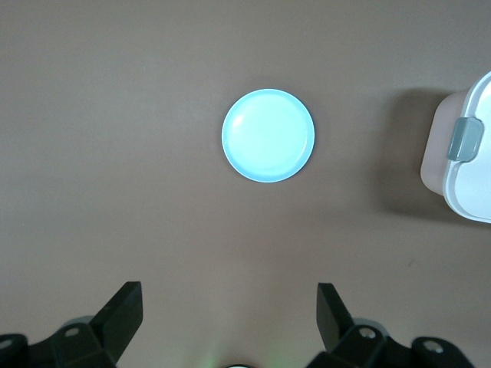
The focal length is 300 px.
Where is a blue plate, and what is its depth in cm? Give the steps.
Pixel: (268, 136)
Endpoints: (268, 89), (268, 182)
Apparent size = 182 - 89 = 93 px
Physical size ~ 18.5 cm
Depth = focal length * physical size / apparent size = 300 * 18.5 / 93 = 59.7 cm
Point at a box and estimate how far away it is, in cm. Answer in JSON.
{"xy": [463, 153], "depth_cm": 44.2}
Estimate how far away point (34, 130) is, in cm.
64.8
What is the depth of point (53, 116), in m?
0.64
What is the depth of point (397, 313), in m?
0.66
